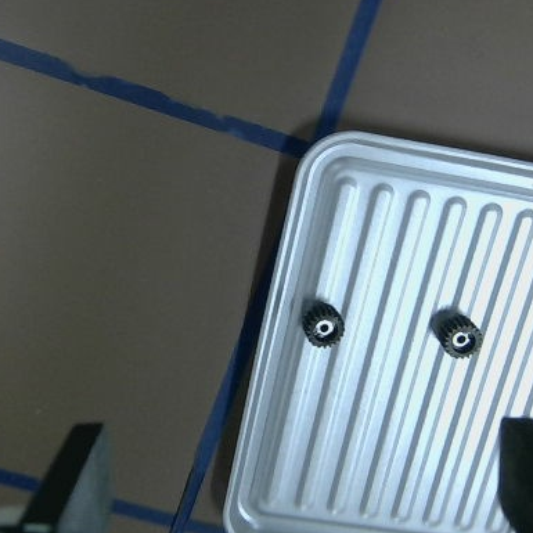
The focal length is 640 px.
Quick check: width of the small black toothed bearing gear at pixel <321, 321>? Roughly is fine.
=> Approx. 2 cm.
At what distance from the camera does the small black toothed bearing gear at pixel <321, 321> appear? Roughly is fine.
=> Approx. 34 cm.
